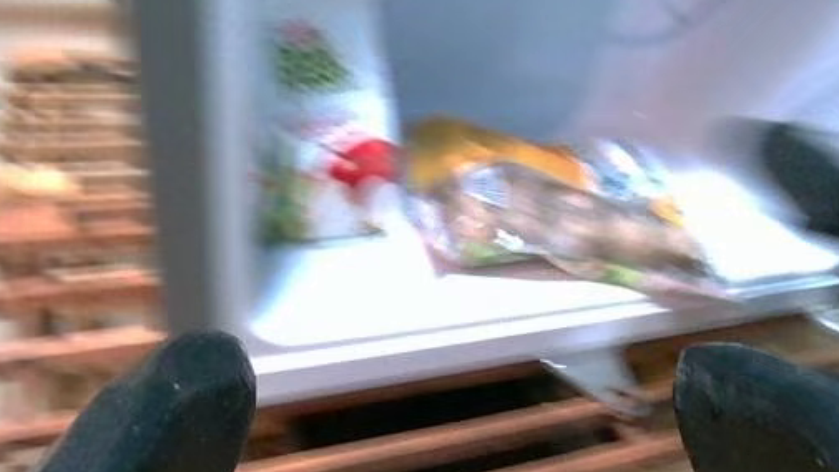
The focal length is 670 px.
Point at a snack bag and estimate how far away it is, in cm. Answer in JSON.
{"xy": [328, 97], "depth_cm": 30.3}
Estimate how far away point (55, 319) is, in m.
0.342
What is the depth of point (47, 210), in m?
0.393
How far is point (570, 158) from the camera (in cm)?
38.4
